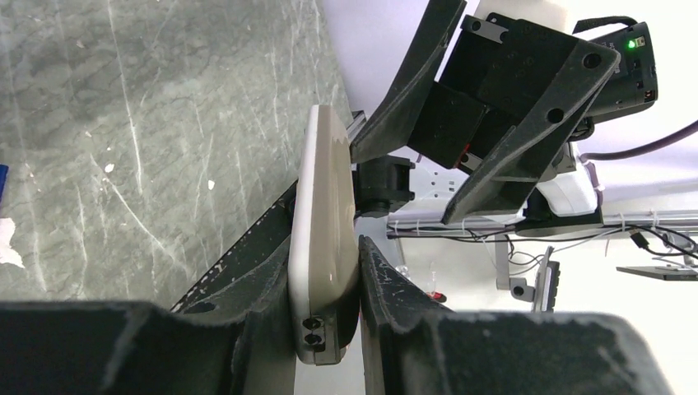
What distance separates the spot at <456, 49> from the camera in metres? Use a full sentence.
Looking through the camera, the spot at <456, 49> is about 0.237 meters away.
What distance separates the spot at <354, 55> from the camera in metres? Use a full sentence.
Looking through the camera, the spot at <354, 55> is about 0.738 meters away.
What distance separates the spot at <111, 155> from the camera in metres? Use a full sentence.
Looking through the camera, the spot at <111, 155> is about 0.283 meters away.
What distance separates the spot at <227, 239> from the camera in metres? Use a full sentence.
Looking through the camera, the spot at <227, 239> is about 0.394 meters away.
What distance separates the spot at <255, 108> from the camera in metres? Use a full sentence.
Looking through the camera, the spot at <255, 108> is about 0.454 meters away.
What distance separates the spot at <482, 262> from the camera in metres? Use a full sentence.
Looking through the camera, the spot at <482, 262> is about 1.081 meters away.
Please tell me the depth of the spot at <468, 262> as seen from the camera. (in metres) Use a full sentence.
The depth of the spot at <468, 262> is 1.100 meters.
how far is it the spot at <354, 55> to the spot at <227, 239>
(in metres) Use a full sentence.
A string stretched from the spot at <354, 55> to the spot at <227, 239> would measure 0.508 meters.
